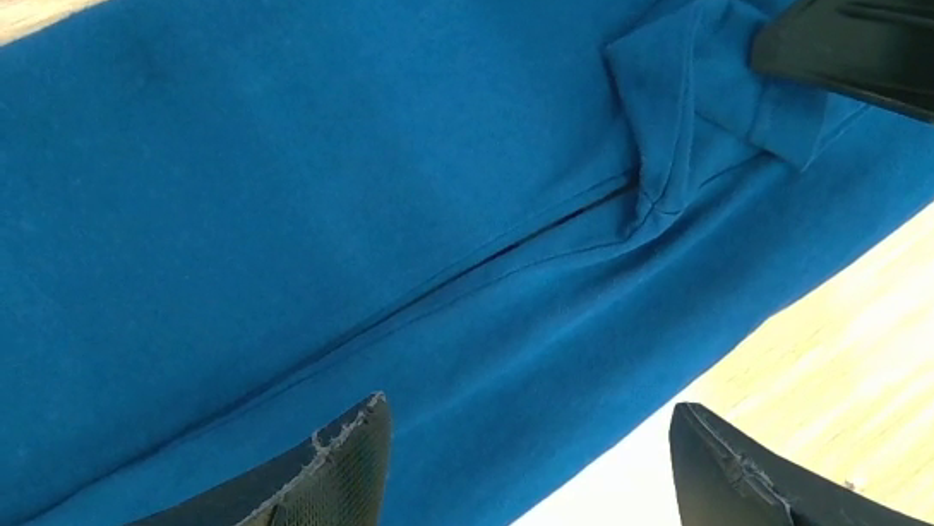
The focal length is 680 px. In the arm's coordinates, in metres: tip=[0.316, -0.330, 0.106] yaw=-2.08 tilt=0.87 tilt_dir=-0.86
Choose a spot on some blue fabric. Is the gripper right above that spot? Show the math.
Blue fabric: at (470, 168)
Spot straight below the gripper: (444, 367)
Error right in the image ≈ 0.009 m
Error up in the image ≈ 0.066 m
Image right, in the arm's axes = (cos(yaw), sin(yaw)) = (cos(-2.08), sin(-2.08)) = (-0.487, -0.873)
Image up, in the arm's axes = (-sin(yaw), cos(yaw)) = (0.873, -0.487)
Move = error right · image right + error up · image up = 0.009 · (-0.487, -0.873) + 0.066 · (0.873, -0.487) = (0.053, -0.040) m
New position = tip + move = (0.316, -0.330) + (0.053, -0.040) = (0.369, -0.370) m
Distance to move = √(0.053² + (-0.040)²) = 0.066 m
Lined up (within 0.02 m)? 0.066 ≥ 0.02, so no
